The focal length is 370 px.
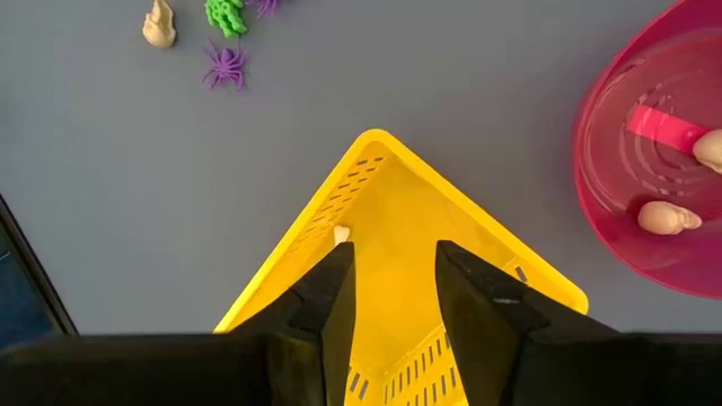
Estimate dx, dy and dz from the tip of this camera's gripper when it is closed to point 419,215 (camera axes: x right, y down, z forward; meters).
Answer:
(0.022, -0.010, 0.095)

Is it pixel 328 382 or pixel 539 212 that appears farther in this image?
pixel 539 212

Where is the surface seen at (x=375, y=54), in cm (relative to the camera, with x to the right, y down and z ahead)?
(0.8, -7.5, 18.9)

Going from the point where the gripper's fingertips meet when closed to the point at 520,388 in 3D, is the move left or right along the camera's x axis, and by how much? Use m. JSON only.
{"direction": "right", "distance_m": 0.017}

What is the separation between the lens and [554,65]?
0.171 m

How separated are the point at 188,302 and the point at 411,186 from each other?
0.183 meters

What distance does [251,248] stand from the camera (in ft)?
0.782

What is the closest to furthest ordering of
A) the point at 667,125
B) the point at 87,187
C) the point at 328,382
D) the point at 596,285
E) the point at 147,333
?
the point at 328,382
the point at 667,125
the point at 596,285
the point at 87,187
the point at 147,333

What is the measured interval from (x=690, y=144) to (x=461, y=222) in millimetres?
106

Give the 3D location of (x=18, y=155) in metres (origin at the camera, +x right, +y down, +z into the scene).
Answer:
(-0.252, -0.034, 0.270)

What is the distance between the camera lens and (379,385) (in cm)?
23.0

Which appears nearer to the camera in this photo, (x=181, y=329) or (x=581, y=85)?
(x=581, y=85)

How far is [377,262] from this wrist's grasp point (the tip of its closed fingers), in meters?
0.109

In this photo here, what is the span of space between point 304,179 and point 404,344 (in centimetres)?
11.8

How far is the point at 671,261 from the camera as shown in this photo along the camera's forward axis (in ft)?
0.507

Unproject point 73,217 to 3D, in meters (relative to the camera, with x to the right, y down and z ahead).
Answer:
(-0.213, 0.012, 0.272)

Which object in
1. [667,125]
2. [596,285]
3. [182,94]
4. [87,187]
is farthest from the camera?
[87,187]

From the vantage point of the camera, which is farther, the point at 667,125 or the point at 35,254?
the point at 35,254

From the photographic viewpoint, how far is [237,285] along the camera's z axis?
0.817ft

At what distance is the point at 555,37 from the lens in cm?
16.8

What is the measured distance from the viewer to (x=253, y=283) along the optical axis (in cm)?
17.3

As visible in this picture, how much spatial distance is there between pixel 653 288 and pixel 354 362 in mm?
170

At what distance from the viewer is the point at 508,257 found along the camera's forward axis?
0.644ft

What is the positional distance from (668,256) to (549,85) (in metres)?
0.091

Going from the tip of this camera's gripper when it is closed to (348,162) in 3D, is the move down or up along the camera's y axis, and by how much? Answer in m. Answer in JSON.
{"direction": "up", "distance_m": 0.034}

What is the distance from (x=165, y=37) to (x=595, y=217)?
24.4 centimetres

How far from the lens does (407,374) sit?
0.703ft
